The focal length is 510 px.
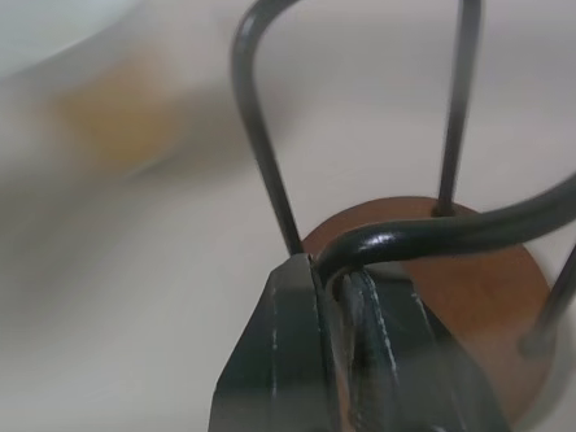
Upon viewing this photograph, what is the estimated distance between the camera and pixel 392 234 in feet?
0.265

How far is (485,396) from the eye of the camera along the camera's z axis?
0.063 m

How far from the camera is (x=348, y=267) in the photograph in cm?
8.2

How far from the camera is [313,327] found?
0.228 feet

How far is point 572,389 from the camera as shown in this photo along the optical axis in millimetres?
175

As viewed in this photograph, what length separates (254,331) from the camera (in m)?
0.070

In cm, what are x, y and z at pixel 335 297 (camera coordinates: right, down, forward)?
(0.8, 1.3, 8.4)

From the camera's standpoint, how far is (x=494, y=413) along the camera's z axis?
6.2 cm

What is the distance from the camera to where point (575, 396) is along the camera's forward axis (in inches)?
6.85

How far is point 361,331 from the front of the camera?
0.241ft
